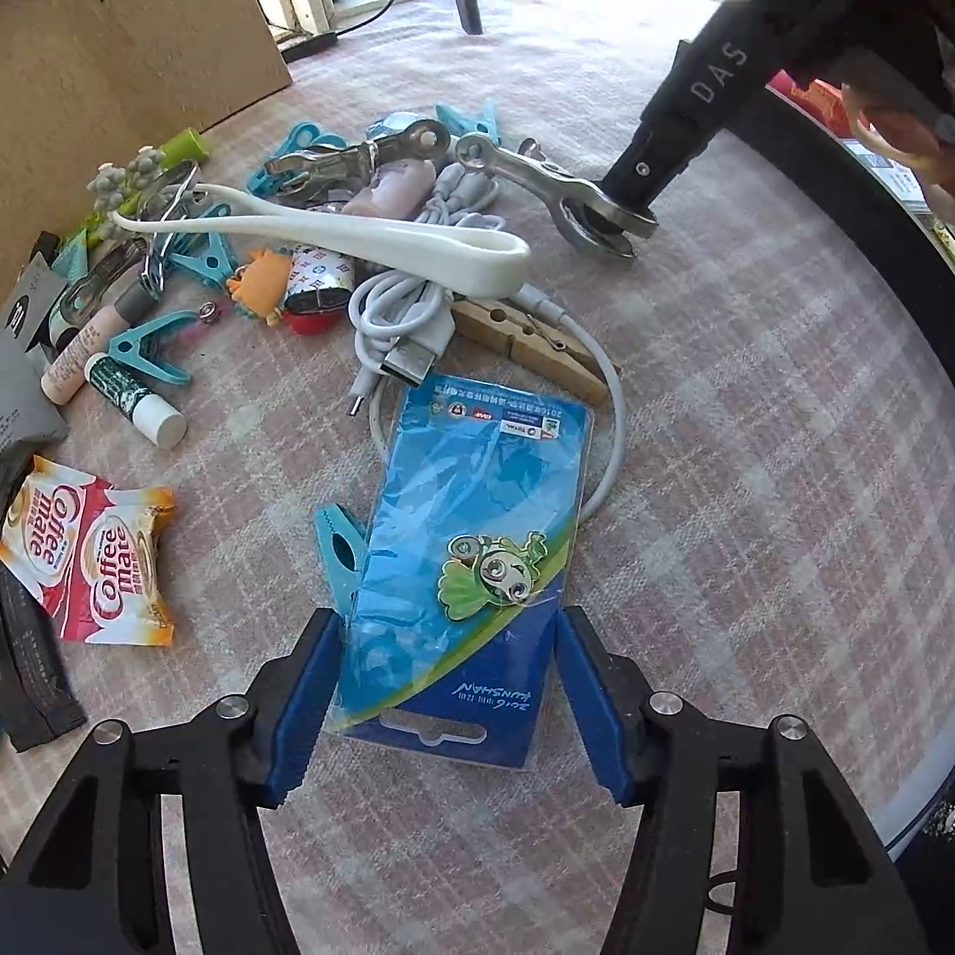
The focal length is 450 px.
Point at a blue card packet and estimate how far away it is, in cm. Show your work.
Pixel: (450, 628)
Endpoints: (366, 548), (562, 591)
Span in the image = √((562 − 366)² + (591 − 548)²) = 201 px
Actual span ≈ 5.4 cm
Depth = focal length × actual span ÷ span in the image = 450 × 5.4 ÷ 201 = 12.1 cm
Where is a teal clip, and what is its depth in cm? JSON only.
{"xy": [340, 535], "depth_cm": 13.3}
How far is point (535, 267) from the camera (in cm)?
15.4
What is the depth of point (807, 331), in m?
0.14
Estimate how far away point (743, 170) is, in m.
0.16
